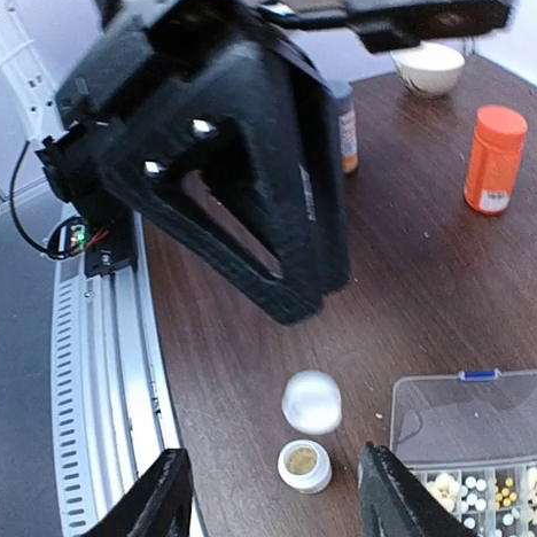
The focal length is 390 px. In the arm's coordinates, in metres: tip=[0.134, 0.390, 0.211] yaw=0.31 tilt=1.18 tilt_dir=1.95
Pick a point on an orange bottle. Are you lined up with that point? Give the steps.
Orange bottle: at (500, 130)
Going straight down, the gripper lands at: (322, 521)
Gap right in the image ≈ 0.206 m
Gap up in the image ≈ 0.273 m
Image right, in the arm's axes = (cos(yaw), sin(yaw)) = (cos(0.31), sin(0.31)) = (0.952, 0.305)
Image up, in the arm's axes = (-sin(yaw), cos(yaw)) = (-0.305, 0.952)
Move = gap right * image right + gap up * image up = 0.206 * (0.952, 0.305) + 0.273 * (-0.305, 0.952) = (0.113, 0.323) m
New position = tip + move = (0.134, 0.390) + (0.113, 0.323) = (0.247, 0.713) m
Distance to move = sqrt(0.113^2 + 0.323^2) = 0.342 m
Lined up (within 0.02 m)? 0.342 >= 0.02, so no
